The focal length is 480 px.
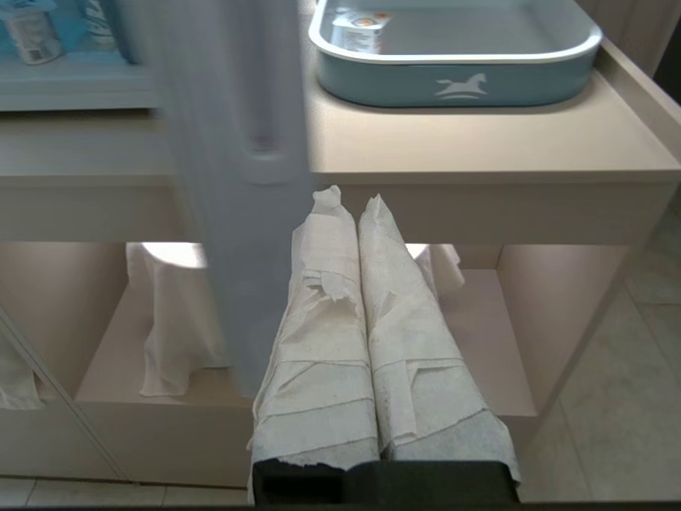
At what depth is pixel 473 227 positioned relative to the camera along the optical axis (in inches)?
20.48

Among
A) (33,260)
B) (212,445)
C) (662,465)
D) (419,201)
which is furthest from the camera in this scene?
(662,465)

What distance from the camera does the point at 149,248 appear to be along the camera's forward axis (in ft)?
2.468

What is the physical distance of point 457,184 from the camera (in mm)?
482

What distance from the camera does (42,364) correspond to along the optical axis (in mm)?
756

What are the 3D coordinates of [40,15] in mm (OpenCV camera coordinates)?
(-337, -269, 519)

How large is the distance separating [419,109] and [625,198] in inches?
9.21

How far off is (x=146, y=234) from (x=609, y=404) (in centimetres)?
125.1

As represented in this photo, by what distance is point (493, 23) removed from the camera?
74.3 centimetres

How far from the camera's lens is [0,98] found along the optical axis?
0.541 m

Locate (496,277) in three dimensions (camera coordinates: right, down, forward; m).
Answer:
(0.323, 0.046, 1.031)

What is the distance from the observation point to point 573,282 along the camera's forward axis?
69.1 cm

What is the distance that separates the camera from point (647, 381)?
4.365 ft

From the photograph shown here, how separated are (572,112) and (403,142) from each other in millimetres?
200

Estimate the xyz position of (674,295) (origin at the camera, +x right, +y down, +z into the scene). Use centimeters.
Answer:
(101.5, 12.2, 152.1)

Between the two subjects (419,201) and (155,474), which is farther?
(155,474)

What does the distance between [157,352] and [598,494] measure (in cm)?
102.0

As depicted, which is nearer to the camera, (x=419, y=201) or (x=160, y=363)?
(x=419, y=201)

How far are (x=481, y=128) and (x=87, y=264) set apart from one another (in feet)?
2.379

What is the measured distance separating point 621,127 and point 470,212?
190mm

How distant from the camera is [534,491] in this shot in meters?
1.120

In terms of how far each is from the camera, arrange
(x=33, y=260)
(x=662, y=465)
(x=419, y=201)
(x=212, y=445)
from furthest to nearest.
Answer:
(x=662, y=465) → (x=212, y=445) → (x=33, y=260) → (x=419, y=201)
